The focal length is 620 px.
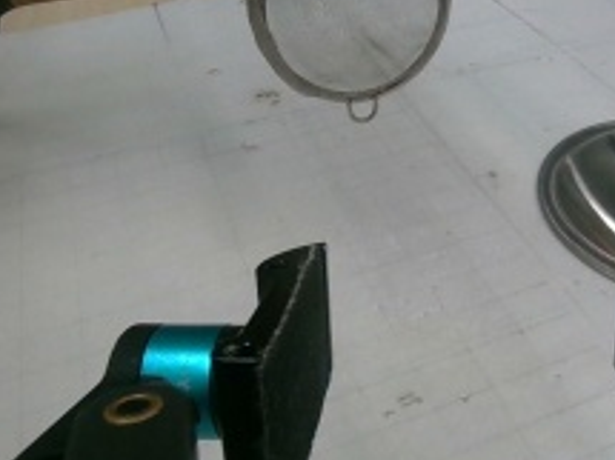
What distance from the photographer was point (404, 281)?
0.273 meters

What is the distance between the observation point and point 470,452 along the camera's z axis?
20.7 centimetres

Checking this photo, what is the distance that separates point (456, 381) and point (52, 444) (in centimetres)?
18.2

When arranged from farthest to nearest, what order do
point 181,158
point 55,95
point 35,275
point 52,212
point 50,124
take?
point 55,95 > point 50,124 > point 181,158 > point 52,212 > point 35,275

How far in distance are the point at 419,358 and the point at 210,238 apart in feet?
0.400

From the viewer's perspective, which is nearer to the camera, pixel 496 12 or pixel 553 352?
pixel 553 352

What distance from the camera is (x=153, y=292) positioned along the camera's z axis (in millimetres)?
287

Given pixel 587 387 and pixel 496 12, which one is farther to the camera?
pixel 496 12

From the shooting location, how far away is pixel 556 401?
218 millimetres

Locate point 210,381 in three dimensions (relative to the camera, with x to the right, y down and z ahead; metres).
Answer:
(-0.011, 0.018, 0.077)

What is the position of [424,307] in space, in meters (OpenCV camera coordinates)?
(0.050, 0.033, 0.260)

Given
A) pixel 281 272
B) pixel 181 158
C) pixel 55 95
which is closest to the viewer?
pixel 281 272

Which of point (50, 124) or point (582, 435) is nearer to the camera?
point (582, 435)

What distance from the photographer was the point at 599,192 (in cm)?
29.2

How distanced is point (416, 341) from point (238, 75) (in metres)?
0.251

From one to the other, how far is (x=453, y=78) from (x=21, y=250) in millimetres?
268

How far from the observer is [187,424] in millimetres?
67

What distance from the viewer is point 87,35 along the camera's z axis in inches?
19.59

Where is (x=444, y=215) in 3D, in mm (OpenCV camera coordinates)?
(69, -7, 303)

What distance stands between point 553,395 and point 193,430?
18.9 centimetres

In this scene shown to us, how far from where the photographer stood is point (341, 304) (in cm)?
26.8

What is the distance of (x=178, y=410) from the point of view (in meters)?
0.069

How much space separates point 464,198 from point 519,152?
2.07 inches
